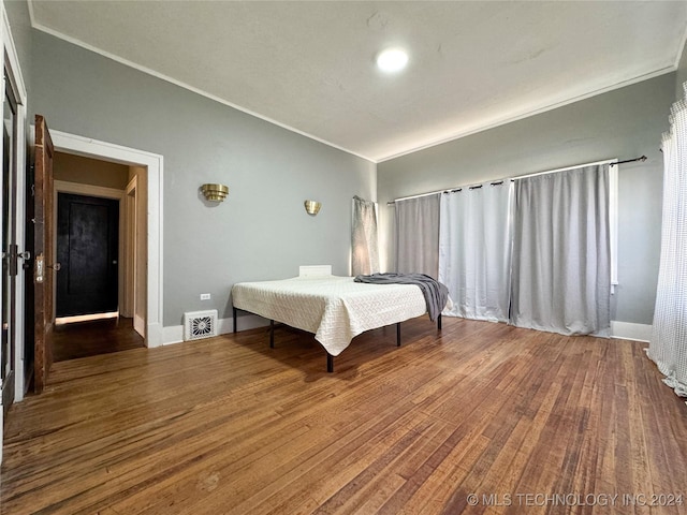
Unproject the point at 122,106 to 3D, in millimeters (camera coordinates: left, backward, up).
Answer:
(2130, -2607, 1456)

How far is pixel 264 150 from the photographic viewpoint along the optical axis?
3641 millimetres

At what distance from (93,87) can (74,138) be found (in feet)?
1.76

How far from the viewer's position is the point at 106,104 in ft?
8.28

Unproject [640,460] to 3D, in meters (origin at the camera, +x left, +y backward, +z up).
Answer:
(-1.31, -1.19, -0.90)

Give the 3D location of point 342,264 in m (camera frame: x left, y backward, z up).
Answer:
(0.01, -4.71, -0.12)

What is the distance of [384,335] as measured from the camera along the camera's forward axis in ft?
10.5

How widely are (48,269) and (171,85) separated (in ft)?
7.02

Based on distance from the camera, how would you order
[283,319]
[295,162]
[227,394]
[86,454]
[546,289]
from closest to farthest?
[86,454] → [227,394] → [283,319] → [546,289] → [295,162]

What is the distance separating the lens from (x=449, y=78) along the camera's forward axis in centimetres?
284

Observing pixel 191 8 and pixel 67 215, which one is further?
pixel 67 215

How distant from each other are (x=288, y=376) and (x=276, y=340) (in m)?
1.00

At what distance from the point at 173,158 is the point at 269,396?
2.64m

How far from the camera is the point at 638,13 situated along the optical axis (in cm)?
207

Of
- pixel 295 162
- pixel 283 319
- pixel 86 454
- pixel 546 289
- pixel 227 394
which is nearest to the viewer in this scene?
pixel 86 454

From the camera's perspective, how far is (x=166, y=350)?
2.64 meters

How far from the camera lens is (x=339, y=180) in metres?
4.66

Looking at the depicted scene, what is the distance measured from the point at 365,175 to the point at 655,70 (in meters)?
3.68

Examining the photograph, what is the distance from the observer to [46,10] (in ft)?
6.80

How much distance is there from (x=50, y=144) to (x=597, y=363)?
4764mm

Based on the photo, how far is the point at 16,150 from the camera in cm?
176

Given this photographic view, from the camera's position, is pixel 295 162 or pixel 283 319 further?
pixel 295 162
